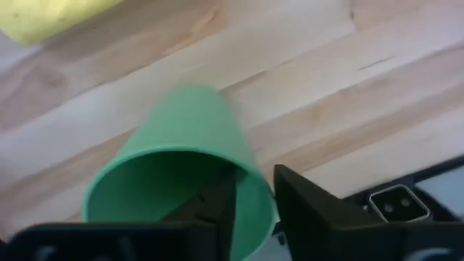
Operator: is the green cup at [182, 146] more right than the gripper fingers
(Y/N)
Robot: N.
